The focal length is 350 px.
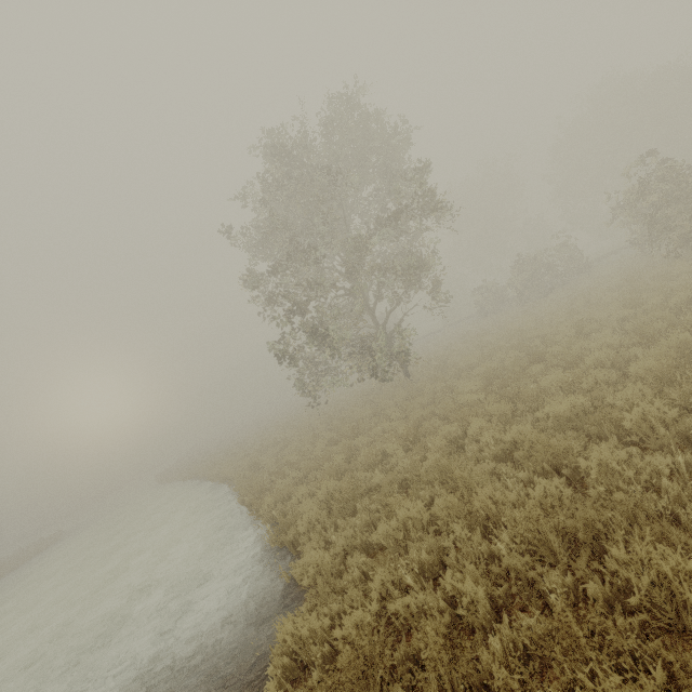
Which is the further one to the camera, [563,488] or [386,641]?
[563,488]

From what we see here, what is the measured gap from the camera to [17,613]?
582 inches

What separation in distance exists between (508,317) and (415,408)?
13.2 m

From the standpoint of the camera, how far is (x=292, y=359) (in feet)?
48.8

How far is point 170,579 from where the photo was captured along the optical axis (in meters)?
9.89

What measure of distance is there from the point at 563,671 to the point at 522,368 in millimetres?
8755

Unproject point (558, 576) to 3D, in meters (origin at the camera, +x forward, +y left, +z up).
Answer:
(3.41, -2.10, -2.28)

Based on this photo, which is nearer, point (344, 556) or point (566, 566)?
point (566, 566)

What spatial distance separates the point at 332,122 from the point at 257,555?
16.5 meters

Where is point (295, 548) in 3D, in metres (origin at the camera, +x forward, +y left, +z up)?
(7.21, 1.05, -4.23)

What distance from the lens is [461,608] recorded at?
3.62m

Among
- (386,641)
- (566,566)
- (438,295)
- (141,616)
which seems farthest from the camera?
(438,295)

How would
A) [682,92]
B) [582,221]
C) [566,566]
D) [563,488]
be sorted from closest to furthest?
[566,566]
[563,488]
[682,92]
[582,221]

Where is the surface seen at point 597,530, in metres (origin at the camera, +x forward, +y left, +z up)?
(3.71, -2.69, -1.98)

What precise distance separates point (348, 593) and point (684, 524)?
13.1ft

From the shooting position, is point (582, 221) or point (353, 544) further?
point (582, 221)

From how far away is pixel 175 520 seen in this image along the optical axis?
56.1 feet

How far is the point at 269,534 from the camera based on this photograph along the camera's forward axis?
26.9 ft

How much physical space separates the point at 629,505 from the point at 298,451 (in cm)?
1169

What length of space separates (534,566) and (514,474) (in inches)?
76.4

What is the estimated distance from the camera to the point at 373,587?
4.34m

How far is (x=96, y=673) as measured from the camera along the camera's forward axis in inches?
270
